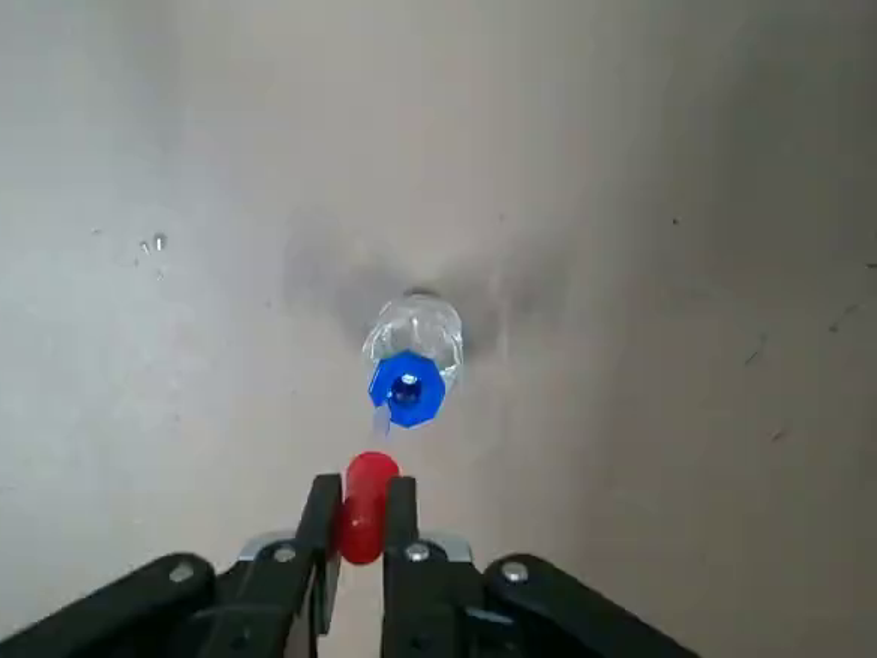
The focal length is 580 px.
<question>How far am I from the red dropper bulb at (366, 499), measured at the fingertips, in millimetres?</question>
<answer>Around 13 millimetres.</answer>
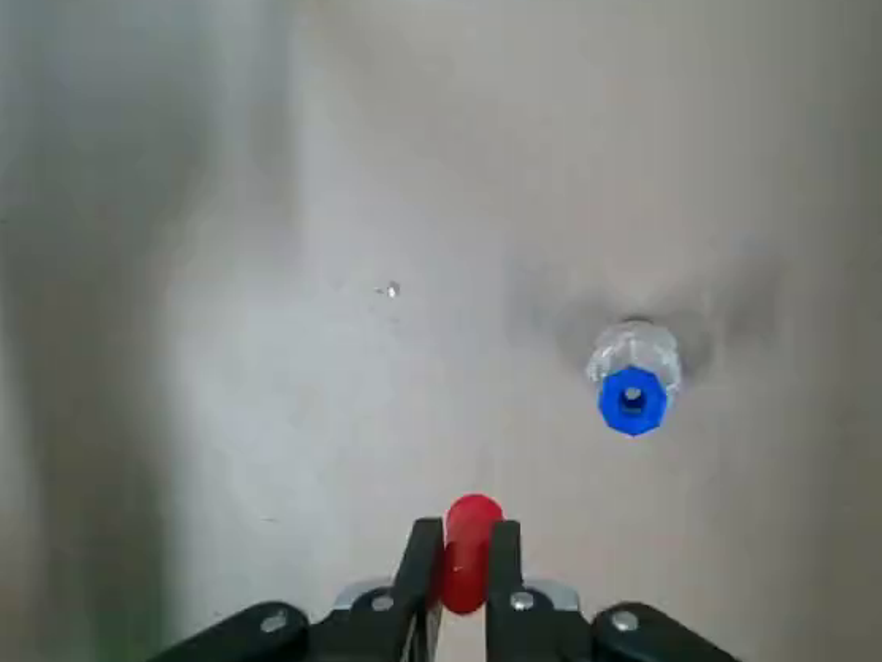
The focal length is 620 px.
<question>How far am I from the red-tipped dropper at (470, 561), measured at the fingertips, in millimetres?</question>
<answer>Around 15 millimetres.</answer>
